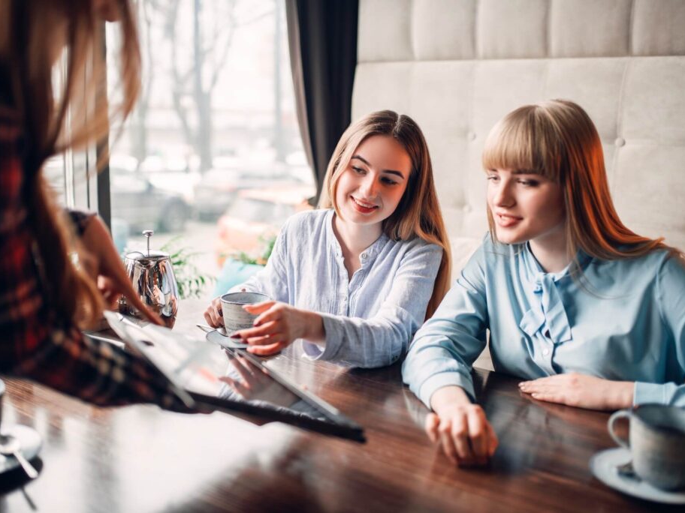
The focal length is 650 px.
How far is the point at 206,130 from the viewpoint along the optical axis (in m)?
3.87

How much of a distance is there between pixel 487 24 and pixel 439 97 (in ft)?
1.08

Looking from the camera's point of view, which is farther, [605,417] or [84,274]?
[605,417]

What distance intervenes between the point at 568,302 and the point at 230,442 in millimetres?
703

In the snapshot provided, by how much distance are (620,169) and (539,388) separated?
147 cm

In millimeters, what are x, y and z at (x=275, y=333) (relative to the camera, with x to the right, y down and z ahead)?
(-116, 132, 1118)

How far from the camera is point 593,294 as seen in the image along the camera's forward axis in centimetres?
123

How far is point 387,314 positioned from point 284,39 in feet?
8.37

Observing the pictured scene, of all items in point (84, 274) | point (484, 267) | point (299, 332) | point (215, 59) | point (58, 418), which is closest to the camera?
point (84, 274)

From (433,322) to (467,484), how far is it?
0.55m

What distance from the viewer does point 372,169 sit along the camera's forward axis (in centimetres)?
157

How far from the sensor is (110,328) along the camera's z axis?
4.62ft

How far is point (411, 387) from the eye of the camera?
1115 mm

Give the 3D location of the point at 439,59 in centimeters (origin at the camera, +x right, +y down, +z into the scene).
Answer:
(40, -82, 270)

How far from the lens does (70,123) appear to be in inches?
26.4

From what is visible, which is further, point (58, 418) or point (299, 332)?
point (299, 332)

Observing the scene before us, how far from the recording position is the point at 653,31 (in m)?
2.21

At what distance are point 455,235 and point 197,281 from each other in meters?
1.19

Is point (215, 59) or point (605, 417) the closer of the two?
point (605, 417)

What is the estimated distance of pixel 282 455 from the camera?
0.88 m

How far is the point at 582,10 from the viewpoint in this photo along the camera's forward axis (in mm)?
2318

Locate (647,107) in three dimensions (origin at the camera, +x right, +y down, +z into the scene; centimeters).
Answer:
(105, -51, 223)

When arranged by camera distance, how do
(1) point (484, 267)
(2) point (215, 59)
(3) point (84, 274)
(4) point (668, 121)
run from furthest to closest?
(2) point (215, 59), (4) point (668, 121), (1) point (484, 267), (3) point (84, 274)
